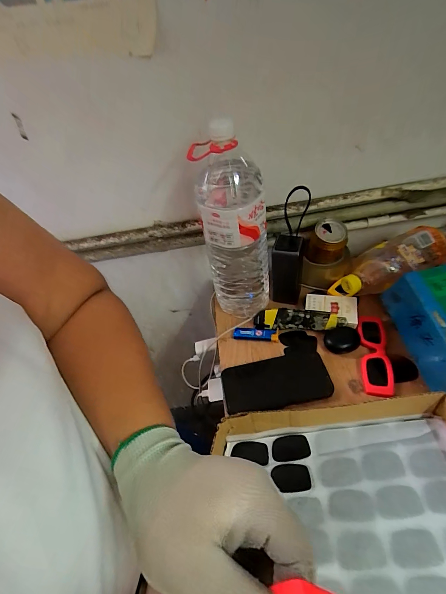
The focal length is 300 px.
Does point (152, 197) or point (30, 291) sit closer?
point (30, 291)

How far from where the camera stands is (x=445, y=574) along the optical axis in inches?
11.91

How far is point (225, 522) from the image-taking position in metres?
0.167

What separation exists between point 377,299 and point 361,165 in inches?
10.89

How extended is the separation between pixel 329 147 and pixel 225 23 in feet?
1.153

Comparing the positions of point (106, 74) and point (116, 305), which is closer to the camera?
point (116, 305)

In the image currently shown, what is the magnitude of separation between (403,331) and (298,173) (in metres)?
0.392

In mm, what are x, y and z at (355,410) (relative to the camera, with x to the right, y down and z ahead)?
(169, 144, 383)

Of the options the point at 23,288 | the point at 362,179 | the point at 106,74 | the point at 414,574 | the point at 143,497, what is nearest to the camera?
the point at 143,497

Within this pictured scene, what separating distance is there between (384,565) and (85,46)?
706 millimetres

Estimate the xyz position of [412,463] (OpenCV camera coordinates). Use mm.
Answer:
(234, 206, 371)

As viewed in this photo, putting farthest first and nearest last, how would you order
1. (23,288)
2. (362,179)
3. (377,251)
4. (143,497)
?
(362,179) → (377,251) → (23,288) → (143,497)

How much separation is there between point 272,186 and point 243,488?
2.233 feet

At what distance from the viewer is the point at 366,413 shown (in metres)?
0.383

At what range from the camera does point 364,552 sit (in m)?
0.319

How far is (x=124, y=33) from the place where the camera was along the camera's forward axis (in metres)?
0.384

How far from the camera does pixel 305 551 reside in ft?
0.533

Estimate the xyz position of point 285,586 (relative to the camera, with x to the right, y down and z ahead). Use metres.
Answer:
(0.033, 0.152, 0.158)

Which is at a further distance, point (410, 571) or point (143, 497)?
point (410, 571)

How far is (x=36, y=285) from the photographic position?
258 millimetres

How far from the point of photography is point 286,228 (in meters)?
0.578

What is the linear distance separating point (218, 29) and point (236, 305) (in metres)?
0.401

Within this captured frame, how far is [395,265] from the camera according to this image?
1.674ft
